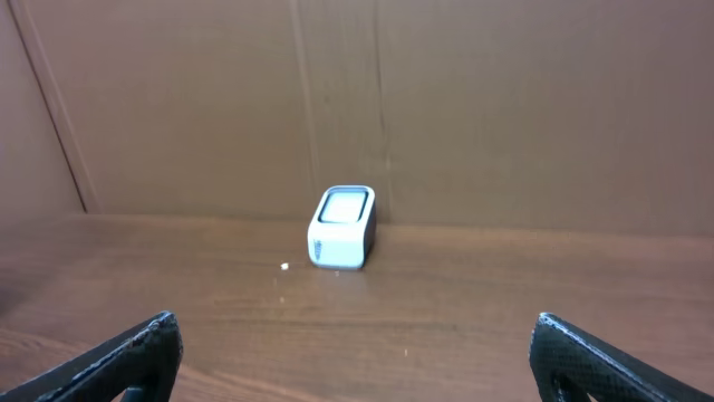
### What's the distance to the spot at x=339, y=221 from the camera position? Use cm. Leave out the unit.
55.7

### What's the distance to the spot at x=52, y=261 from the camera position? Use cm. Leave out the unit.
69.5

### What's the distance to the spot at x=374, y=370 from the camera position? Use cm. Leave out the unit.
36.7

### What's the distance to the spot at x=283, y=264 from the camera position? Use cm. Leave out the unit.
58.6

